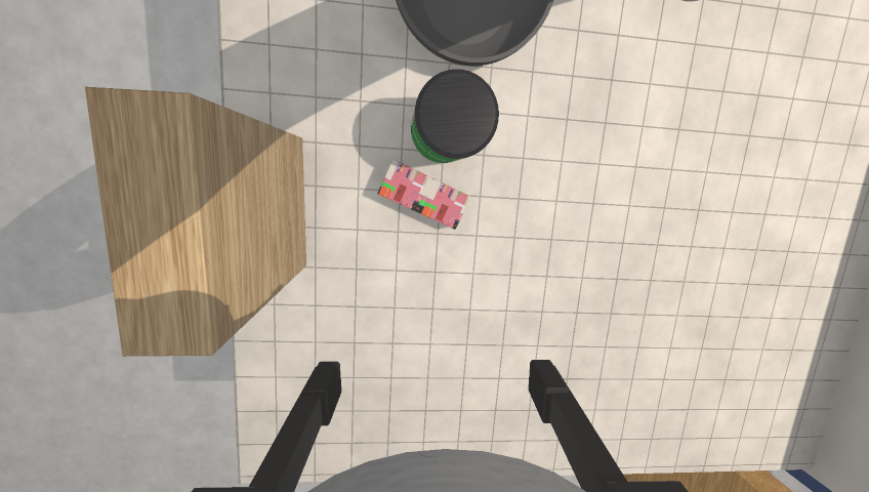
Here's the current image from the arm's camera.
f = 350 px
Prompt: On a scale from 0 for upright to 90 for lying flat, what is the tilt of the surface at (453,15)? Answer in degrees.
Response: 90

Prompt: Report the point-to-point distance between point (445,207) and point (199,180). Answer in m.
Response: 0.24

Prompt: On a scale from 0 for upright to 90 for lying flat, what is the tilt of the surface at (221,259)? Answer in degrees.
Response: 0

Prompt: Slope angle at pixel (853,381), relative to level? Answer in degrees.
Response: 90

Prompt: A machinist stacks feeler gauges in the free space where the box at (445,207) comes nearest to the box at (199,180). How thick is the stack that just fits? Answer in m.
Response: 0.09

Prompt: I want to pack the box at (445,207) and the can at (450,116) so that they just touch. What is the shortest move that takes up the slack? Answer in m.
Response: 0.02

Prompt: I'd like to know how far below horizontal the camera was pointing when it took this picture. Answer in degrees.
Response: 78

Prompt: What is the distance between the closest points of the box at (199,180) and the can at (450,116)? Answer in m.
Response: 0.12

